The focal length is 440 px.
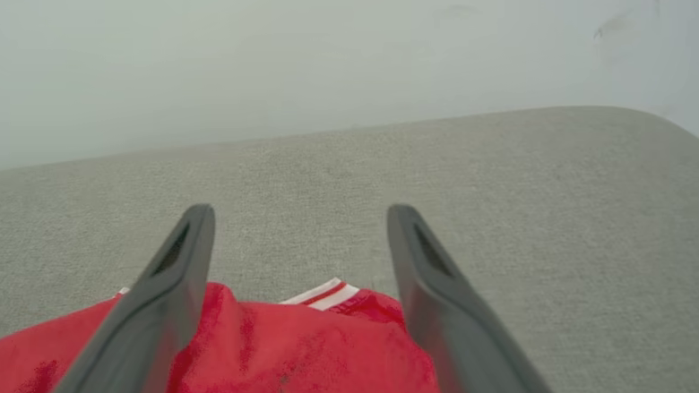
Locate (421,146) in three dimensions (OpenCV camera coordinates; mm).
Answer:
(67, -48, 427)

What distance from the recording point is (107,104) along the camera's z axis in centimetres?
60.4

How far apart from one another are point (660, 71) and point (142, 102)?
73.7cm

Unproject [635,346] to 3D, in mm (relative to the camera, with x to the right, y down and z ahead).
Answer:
(152, 80, 250)

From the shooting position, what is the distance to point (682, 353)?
24.5 centimetres

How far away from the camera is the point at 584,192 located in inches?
14.06

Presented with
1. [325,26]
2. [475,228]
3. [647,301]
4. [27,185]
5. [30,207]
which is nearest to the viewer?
[647,301]

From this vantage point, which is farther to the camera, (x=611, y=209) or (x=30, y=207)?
(x=30, y=207)

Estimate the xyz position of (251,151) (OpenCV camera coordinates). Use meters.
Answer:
(-0.101, -0.047, 0.445)

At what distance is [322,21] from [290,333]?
460 mm

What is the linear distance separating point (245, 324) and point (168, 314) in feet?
0.53

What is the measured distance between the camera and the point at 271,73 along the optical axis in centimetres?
60.3

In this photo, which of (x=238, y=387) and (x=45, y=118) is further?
(x=45, y=118)

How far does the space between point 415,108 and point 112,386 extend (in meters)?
0.62

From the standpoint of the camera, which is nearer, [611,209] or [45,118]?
[611,209]

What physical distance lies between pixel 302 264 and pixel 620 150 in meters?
0.30

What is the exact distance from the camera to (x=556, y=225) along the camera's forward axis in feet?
1.07

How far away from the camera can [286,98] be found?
625mm

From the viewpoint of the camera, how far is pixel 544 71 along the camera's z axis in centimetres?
63.7

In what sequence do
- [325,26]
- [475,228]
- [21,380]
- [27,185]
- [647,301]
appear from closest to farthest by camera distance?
[21,380], [647,301], [475,228], [27,185], [325,26]

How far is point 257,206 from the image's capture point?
0.36 m

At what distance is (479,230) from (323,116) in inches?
14.82

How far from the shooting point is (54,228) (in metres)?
0.35
